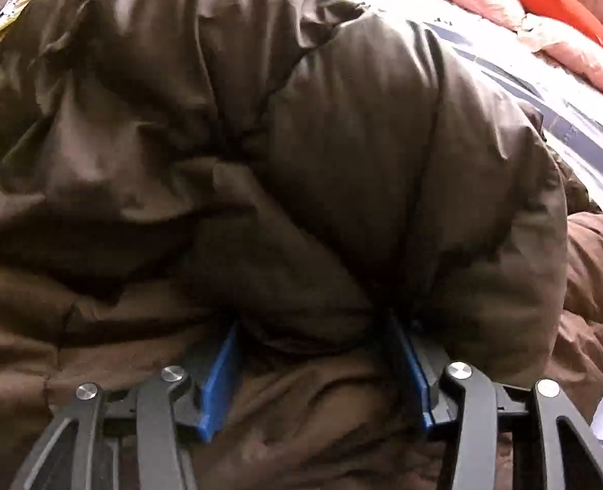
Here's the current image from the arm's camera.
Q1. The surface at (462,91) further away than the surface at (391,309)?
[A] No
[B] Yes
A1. [A]

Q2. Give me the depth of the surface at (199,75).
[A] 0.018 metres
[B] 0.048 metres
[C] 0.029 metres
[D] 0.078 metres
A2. [D]

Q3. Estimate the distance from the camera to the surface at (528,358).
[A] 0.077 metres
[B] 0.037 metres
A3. [A]

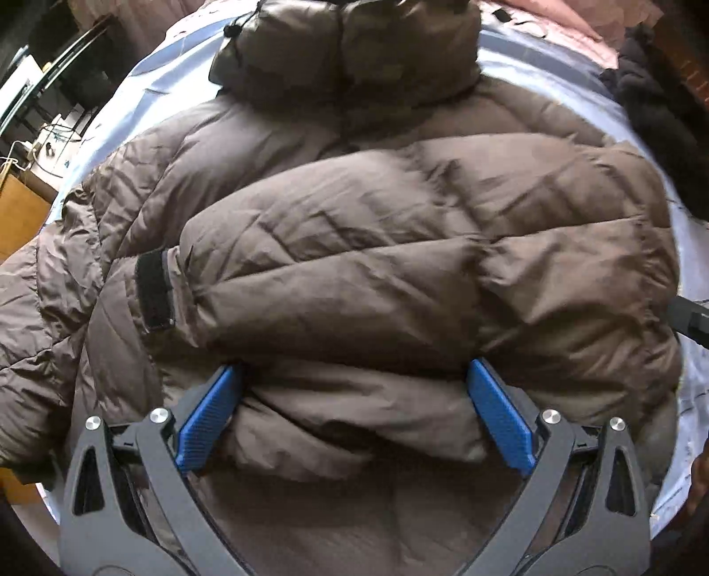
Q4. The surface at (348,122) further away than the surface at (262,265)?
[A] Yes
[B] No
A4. [A]

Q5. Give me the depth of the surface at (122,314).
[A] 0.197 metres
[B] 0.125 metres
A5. [B]

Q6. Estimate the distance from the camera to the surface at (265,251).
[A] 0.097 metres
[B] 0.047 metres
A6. [A]

